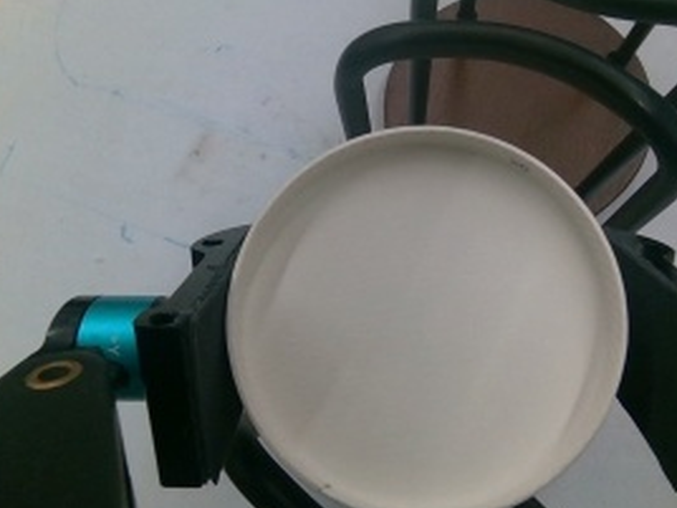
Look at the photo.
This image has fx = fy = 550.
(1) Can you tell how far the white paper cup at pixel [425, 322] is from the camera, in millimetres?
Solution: 77
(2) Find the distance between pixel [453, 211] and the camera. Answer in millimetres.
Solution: 78
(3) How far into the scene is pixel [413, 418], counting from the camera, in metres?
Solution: 0.077
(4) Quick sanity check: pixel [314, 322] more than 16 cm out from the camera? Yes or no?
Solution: no
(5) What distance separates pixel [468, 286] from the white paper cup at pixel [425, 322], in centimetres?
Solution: 0.8
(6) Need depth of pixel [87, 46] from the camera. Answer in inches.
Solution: 10.3
